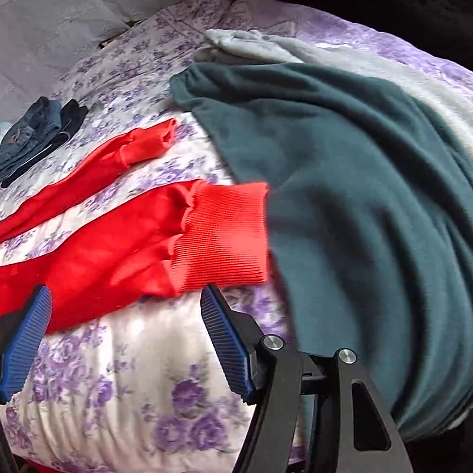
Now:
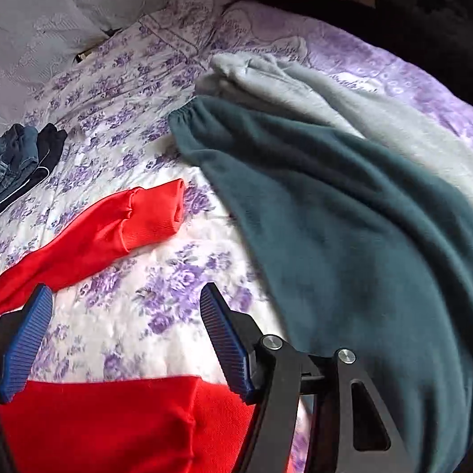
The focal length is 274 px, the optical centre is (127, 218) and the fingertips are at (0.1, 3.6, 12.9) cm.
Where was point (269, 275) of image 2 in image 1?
[233, 164]
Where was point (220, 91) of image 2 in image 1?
[213, 58]
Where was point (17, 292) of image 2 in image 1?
[31, 218]
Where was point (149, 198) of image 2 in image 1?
[146, 132]
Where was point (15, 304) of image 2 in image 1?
[29, 225]
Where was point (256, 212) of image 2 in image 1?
[227, 128]
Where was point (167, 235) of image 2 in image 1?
[158, 150]
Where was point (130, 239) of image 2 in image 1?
[128, 155]
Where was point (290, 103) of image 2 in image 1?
[258, 53]
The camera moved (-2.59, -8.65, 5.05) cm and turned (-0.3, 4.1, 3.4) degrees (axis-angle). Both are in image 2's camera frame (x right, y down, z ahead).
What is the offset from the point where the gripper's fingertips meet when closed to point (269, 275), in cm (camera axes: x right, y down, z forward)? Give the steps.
Same point in image 1: (233, 164)
Lens distortion: too large to triangulate
Depth by eye ≈ 15.6 cm
Right of the camera ≈ 9.1 cm
Down from the camera ≈ 3.7 cm
Offset = (right, down, depth) - fingertips = (9.1, 3.7, 15.6) - (0.1, 3.6, 12.9) = (9.0, 0.1, 2.7) cm
If I closed now, would that point be between the fingertips? no
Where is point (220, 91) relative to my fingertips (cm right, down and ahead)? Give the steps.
Same point in image 1: (213, 58)
Lens distortion: too large to triangulate
Depth by eye ≈ 27.5 cm
Right of the camera ≈ 10.6 cm
Down from the camera ≈ -14.3 cm
Offset = (right, down, depth) - fingertips = (10.6, -14.3, 27.5) - (0.1, 3.6, 12.9) = (10.5, -17.9, 14.6) cm
If I closed now, would that point be between the fingertips? no
